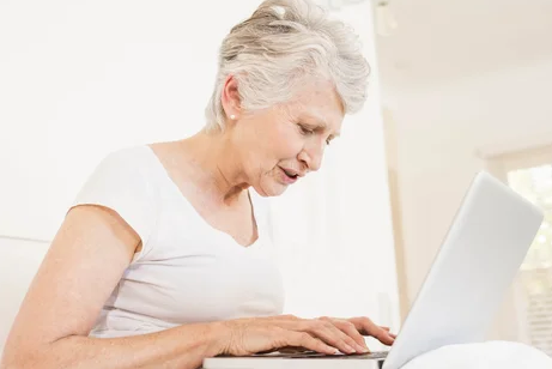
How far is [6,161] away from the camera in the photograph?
151 centimetres

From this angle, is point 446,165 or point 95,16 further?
point 446,165

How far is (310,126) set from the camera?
4.46 ft

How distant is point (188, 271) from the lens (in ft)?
3.96

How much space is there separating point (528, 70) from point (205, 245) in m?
4.81

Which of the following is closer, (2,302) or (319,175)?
(2,302)

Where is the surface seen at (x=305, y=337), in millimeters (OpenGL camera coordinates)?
(46, -234, -1013)

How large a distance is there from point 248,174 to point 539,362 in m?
0.69

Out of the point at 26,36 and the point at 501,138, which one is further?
the point at 501,138

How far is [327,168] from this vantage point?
271 cm

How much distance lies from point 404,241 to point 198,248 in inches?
182

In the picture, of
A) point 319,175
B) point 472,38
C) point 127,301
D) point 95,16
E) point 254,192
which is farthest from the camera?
point 472,38

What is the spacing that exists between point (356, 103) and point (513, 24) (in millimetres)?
3749

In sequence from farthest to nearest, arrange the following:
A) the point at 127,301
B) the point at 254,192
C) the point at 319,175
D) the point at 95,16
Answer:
the point at 319,175
the point at 95,16
the point at 254,192
the point at 127,301

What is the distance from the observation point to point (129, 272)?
1205 mm

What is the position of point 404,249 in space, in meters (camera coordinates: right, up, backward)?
(1.08, -0.55, -5.64)

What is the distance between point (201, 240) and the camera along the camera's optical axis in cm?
121

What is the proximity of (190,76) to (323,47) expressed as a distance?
0.93 meters

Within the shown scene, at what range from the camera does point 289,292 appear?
2240 millimetres

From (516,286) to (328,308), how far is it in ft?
10.3

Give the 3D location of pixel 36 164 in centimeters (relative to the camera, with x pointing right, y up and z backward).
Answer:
(-58, 5, -158)

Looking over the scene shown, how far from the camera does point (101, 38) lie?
1854 mm

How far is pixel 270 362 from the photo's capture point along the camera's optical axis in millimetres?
942
